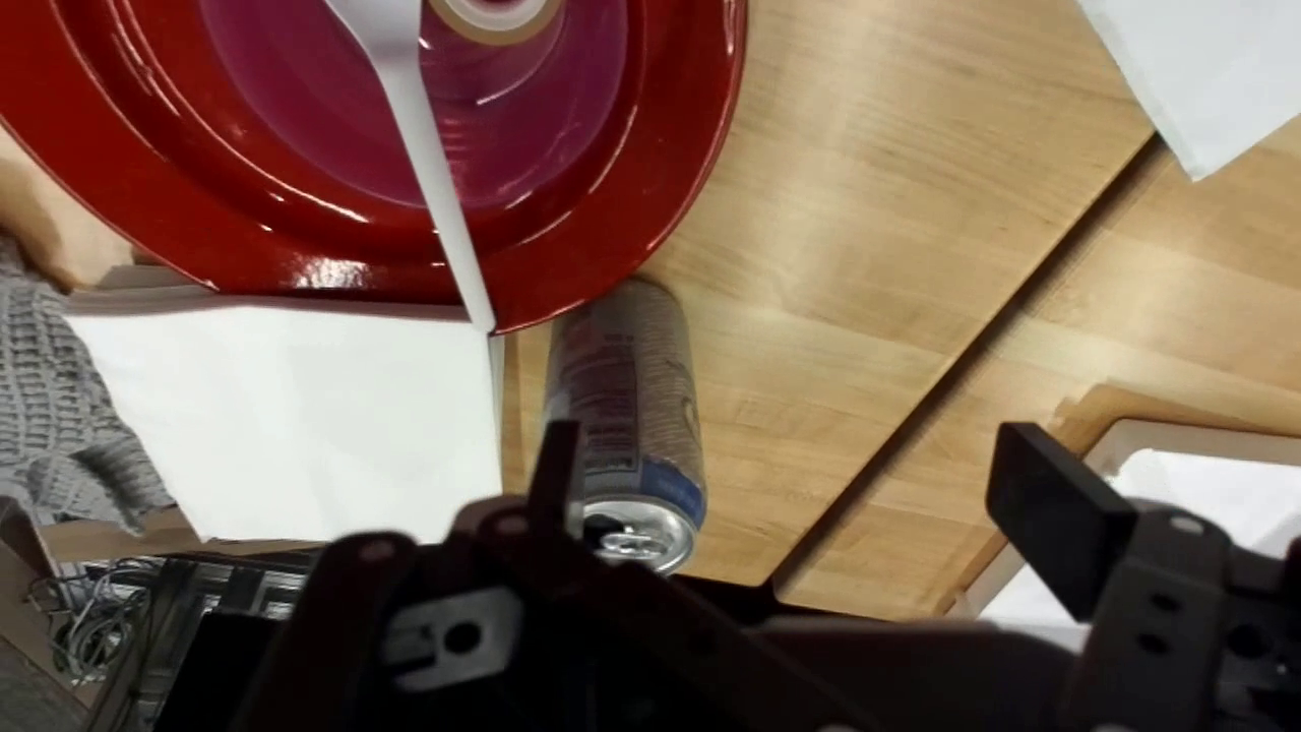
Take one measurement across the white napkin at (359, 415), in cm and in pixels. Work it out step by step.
Actual size ≈ 16.5 cm
Edge pixels: (118, 412), (500, 418)
Size in pixels = √((500 − 118)² + (418 − 412)²) = 382 px
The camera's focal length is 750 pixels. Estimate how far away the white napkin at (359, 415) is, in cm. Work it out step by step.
Distance = focal length × actual size / size in pixels = 750 × 16.5 / 382 = 32.4 cm
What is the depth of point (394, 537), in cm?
10.8
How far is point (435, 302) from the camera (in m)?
0.315
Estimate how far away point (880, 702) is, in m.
0.083
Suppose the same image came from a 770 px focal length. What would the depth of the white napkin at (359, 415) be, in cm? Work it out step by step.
Distance = focal length × actual size / size in pixels = 770 × 16.5 / 382 = 33.3 cm
